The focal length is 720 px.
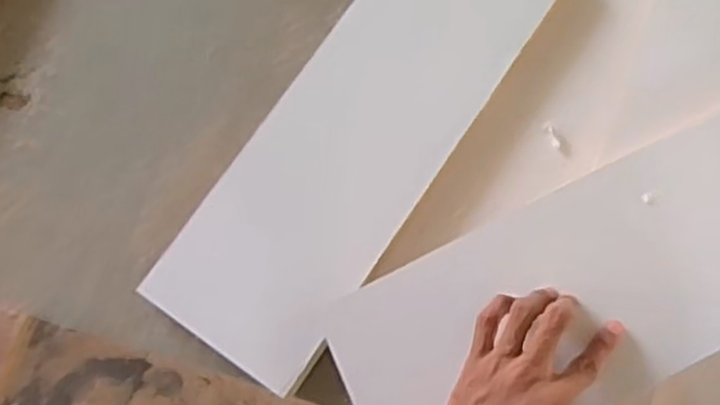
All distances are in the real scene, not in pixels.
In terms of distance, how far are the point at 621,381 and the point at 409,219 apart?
0.213 m

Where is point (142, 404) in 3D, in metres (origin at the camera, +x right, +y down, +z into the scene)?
(-0.392, 0.374, 1.448)

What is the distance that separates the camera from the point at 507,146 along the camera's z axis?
60.7cm

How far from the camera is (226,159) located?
672 millimetres

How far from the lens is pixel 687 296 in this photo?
50.9 centimetres

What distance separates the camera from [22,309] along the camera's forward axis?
0.672 m

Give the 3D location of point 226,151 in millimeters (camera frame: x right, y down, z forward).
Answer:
(-115, -47, 673)

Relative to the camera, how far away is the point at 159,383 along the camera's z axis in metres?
1.445

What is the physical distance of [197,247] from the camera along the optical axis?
0.645 meters

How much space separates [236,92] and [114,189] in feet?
0.445

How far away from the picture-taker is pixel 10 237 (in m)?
0.691

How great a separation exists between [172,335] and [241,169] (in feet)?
0.493

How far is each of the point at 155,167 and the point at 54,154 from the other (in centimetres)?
9.5

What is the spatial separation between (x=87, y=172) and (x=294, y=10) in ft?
0.777

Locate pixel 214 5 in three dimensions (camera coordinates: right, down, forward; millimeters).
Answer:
(-133, -188, 707)

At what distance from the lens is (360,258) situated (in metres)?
0.603

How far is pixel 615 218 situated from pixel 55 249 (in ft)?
1.577

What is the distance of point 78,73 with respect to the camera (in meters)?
0.710
